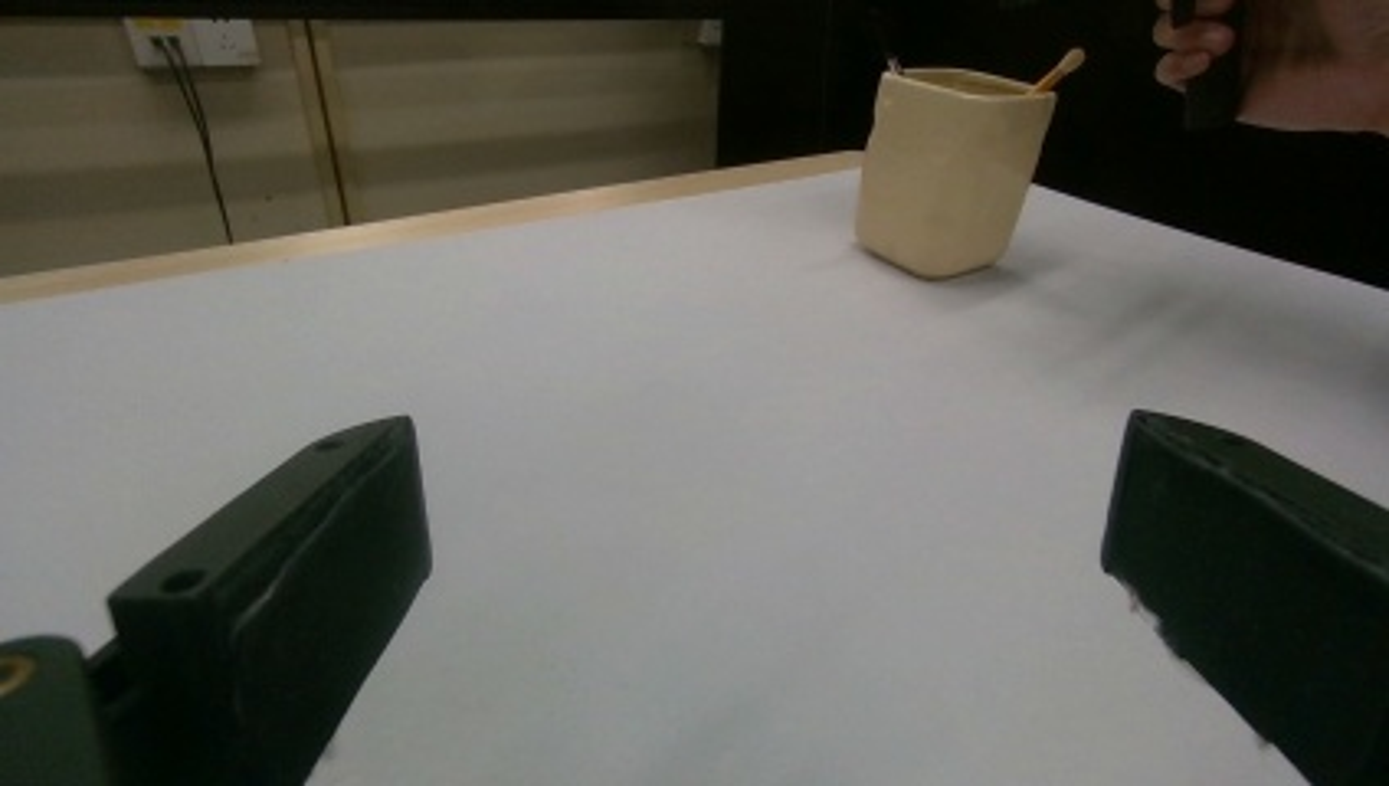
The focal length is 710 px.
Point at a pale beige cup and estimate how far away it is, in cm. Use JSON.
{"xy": [961, 122], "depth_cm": 38.6}
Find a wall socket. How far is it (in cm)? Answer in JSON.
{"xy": [214, 40], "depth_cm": 115.8}
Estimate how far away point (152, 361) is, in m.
0.306
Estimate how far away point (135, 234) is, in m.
1.212
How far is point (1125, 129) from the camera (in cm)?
100.7
